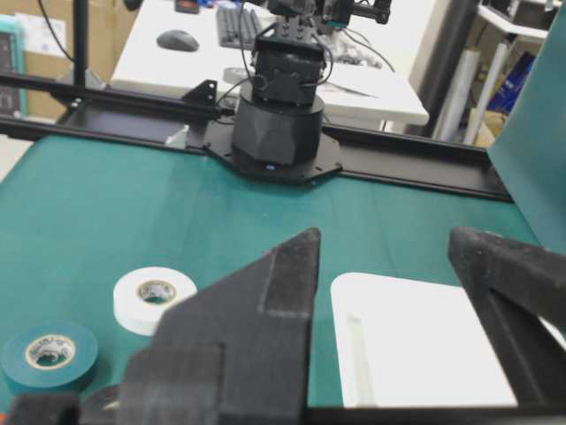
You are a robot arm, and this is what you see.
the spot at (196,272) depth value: 0.61 metres.
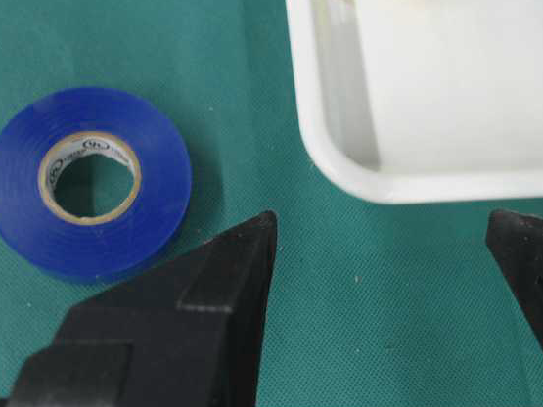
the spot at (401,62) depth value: 0.29 metres.
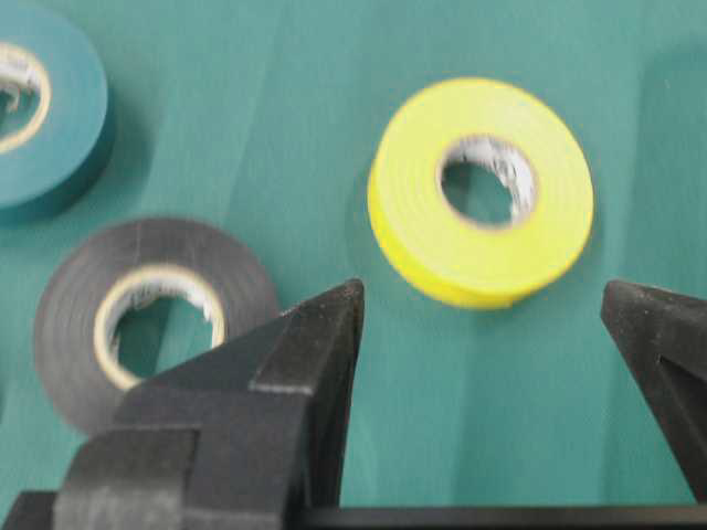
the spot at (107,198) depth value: 0.24 metres.
